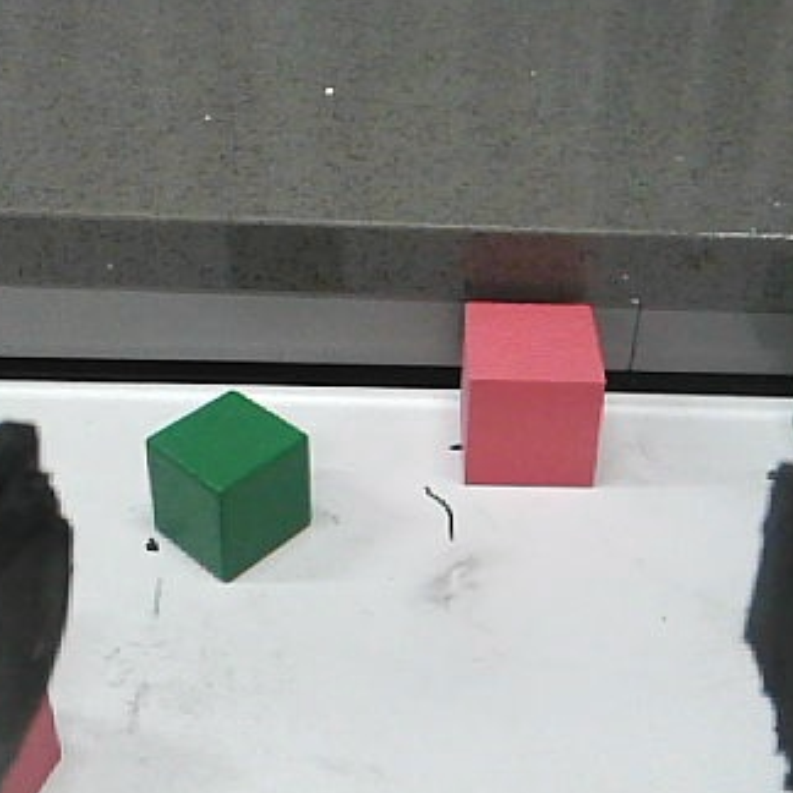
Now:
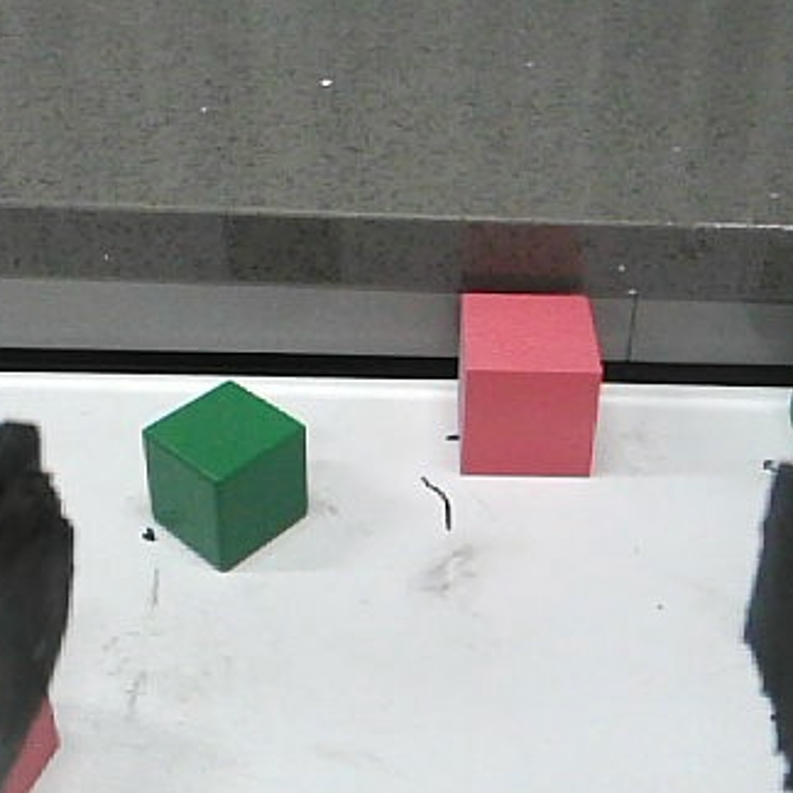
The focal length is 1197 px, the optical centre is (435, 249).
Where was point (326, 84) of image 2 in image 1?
[329, 93]
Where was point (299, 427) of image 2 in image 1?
[302, 436]
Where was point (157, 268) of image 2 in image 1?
[161, 276]
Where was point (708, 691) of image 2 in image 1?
[712, 703]
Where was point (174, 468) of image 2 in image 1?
[177, 478]
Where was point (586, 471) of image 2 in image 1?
[589, 481]
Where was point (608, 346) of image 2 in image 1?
[611, 355]
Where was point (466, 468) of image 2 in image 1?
[469, 478]
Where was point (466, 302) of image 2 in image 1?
[469, 311]
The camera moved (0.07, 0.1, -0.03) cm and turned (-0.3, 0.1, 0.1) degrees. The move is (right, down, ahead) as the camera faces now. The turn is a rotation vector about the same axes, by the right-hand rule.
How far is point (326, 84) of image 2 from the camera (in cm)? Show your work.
Match in image 1: (329, 93)
Lens distortion: small
Corrected for the turn = (329, 93) rotated by (0.3, -0.1, -0.1) degrees = (327, 87)
Disparity in y = 87 − 84 = 3 px, too small to triangulate
Depth ≈ 67.6 cm
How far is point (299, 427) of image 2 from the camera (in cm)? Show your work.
Match in image 1: (302, 436)
Lens distortion: small
Corrected for the turn = (302, 436) rotated by (0.3, -0.1, -0.1) degrees = (300, 430)
Disparity in y = 430 − 427 = 3 px, too small to triangulate
Depth ≈ 48.7 cm
